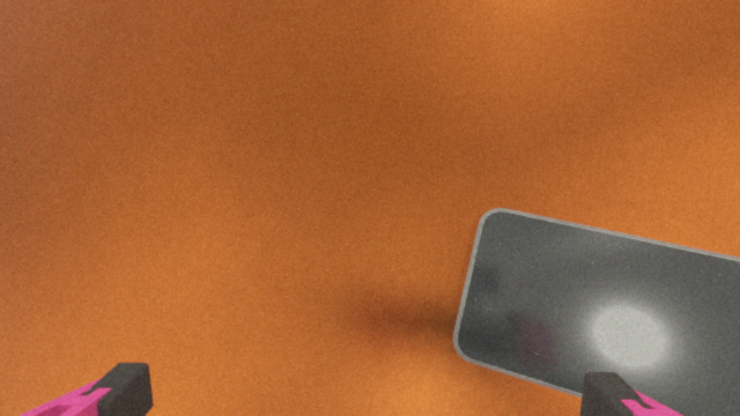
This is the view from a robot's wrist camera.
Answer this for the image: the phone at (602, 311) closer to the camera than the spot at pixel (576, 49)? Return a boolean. true
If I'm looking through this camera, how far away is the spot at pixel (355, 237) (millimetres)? 200 millimetres
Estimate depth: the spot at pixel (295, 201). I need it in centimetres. 21.2 centimetres
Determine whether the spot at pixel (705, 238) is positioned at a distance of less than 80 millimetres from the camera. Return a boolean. false
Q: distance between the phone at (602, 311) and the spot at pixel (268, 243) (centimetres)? 16.2 centimetres
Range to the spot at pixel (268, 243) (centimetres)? 21.1 centimetres
